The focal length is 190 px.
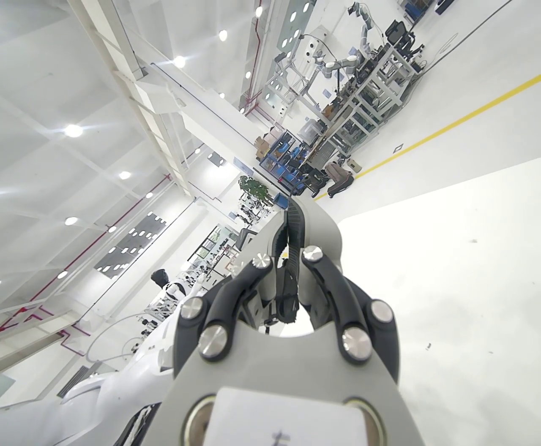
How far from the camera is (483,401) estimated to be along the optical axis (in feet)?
0.74

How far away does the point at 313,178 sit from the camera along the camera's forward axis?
421.9 centimetres

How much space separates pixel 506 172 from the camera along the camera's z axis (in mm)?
383

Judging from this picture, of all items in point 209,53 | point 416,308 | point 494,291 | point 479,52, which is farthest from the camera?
point 209,53

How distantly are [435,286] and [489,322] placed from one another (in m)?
0.09

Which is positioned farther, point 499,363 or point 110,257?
point 110,257

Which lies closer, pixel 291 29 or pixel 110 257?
pixel 291 29

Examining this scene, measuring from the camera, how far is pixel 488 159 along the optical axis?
1273 millimetres

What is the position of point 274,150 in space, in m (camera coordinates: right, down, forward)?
(-0.325, -1.485, 4.841)

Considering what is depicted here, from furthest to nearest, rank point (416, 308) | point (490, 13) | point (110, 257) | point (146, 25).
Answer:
point (110, 257), point (146, 25), point (490, 13), point (416, 308)

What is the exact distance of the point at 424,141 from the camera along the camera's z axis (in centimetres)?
202.4

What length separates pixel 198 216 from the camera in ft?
23.34

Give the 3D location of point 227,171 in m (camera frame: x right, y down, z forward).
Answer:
(-2.197, -1.378, 6.988)

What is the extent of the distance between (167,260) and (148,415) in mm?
4760

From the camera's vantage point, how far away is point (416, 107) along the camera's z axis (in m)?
2.74

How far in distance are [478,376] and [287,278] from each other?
0.29 metres

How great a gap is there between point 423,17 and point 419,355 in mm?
7394

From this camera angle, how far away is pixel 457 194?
0.45 metres

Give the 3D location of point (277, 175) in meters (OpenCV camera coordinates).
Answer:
(-0.244, -0.866, 4.989)

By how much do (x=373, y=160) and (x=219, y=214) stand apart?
18.939ft

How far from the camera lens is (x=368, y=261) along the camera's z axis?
0.54 metres

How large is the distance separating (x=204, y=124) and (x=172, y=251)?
15.115ft
